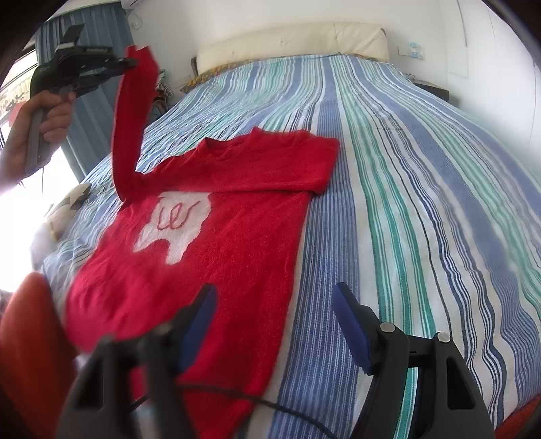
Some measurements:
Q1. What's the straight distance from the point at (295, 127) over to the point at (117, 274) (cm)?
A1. 45.8 centimetres

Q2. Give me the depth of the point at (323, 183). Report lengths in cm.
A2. 26.4 centimetres

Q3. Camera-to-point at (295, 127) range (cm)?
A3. 43.8 centimetres

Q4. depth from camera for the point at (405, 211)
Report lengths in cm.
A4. 21.2 centimetres

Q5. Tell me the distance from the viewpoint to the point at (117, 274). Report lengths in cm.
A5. 22.8 centimetres

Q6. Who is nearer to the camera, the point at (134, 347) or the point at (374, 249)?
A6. the point at (134, 347)

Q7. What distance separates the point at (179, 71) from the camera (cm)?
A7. 155.3 centimetres

